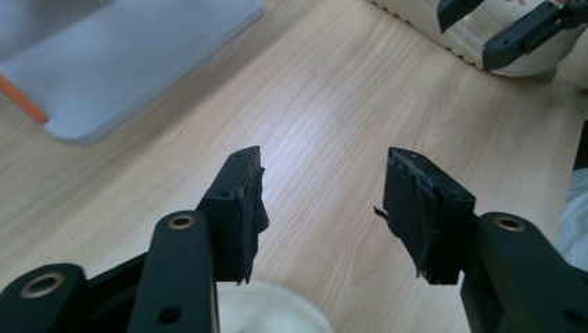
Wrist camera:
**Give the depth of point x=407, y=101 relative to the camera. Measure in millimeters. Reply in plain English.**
The distance between the lens and point x=407, y=101 is 297 millimeters.

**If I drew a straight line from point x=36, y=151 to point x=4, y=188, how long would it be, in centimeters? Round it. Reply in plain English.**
A string stretched from point x=36, y=151 to point x=4, y=188 would measure 3 centimeters.

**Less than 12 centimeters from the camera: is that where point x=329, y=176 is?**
No

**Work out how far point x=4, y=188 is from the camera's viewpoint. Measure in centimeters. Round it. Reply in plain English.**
The range from the camera to point x=4, y=188 is 21 centimeters.

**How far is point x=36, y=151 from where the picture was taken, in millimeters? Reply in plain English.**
Point x=36, y=151 lies at roughly 227 millimeters from the camera.

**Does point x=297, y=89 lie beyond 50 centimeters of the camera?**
No

